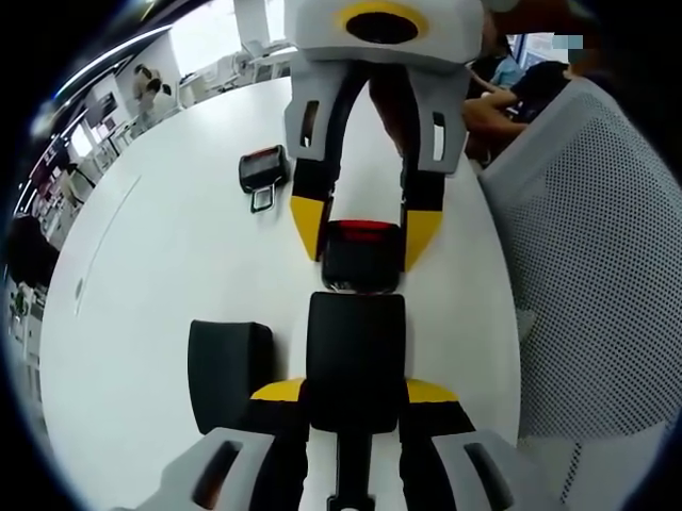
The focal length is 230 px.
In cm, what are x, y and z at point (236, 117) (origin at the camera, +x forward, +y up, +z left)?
(30.3, 28.1, 21.0)

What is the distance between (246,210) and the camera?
188mm

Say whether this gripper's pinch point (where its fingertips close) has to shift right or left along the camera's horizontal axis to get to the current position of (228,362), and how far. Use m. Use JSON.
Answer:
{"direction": "left", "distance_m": 0.070}

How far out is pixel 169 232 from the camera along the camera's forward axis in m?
0.182

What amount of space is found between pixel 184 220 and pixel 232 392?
0.185 meters

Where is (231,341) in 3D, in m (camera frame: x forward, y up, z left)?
(0.108, -0.038, 0.065)

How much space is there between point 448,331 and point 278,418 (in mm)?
116

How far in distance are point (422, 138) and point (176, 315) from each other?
0.707 ft

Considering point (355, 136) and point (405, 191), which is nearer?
point (405, 191)

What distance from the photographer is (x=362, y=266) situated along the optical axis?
0.466 ft

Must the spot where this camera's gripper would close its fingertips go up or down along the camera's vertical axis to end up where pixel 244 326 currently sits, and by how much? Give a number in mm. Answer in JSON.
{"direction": "up", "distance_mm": 29}

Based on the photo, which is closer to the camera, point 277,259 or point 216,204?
point 277,259

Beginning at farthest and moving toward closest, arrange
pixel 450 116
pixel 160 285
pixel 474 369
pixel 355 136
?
pixel 355 136 → pixel 160 285 → pixel 474 369 → pixel 450 116

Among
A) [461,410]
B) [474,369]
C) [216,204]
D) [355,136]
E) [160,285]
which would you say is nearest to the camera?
[461,410]

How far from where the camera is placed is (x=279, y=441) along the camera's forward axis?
5.4 centimetres

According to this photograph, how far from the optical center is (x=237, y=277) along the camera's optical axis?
6.19 inches

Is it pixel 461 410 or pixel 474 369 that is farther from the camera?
pixel 474 369

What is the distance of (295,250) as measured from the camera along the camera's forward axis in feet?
0.547

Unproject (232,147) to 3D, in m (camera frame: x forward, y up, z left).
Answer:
(0.244, 0.170, 0.161)

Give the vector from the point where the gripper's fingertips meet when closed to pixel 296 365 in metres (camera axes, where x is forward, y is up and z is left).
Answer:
(0.014, 0.000, 0.037)

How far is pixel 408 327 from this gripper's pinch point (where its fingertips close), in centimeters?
4.7

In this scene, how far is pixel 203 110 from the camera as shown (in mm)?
380

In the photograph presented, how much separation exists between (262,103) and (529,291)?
0.511 meters

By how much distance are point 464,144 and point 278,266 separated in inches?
5.81

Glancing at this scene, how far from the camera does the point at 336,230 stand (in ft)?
0.488

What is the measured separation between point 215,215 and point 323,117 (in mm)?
144

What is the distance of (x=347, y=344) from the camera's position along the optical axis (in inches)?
4.24
